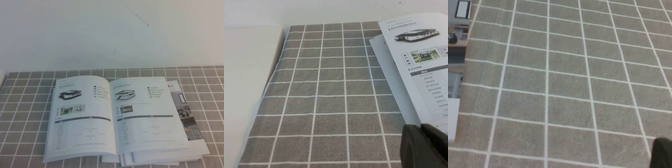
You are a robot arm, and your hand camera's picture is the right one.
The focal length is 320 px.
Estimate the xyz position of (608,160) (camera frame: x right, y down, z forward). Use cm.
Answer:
(4.4, 7.0, 30.0)

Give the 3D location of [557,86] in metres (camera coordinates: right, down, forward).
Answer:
(-0.002, 0.003, 0.355)

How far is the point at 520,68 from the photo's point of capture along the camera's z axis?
14.19 inches

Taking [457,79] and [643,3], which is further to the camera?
[643,3]

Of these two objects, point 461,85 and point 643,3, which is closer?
point 461,85

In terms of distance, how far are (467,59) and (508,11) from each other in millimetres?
117

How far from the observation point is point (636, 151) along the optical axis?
12.47 inches

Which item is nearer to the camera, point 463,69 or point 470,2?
point 463,69

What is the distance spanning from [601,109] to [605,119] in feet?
0.043

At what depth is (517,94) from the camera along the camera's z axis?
0.330 metres

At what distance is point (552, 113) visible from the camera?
0.324 meters

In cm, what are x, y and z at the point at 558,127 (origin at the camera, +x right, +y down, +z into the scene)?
(-0.2, 4.2, 31.3)

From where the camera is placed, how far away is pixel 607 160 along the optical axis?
0.301m

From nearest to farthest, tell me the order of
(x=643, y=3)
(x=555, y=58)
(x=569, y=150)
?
(x=569, y=150)
(x=555, y=58)
(x=643, y=3)

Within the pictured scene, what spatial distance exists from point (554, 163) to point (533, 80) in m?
0.103

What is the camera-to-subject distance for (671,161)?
0.325 ft

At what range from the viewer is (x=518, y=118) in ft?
1.010

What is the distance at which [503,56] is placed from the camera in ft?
1.204

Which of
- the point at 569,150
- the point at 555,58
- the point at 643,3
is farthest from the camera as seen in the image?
the point at 643,3

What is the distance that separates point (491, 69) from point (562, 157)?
0.125 meters

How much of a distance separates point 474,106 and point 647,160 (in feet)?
0.559

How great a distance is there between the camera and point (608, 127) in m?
0.330

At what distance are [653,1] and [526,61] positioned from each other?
30.4cm
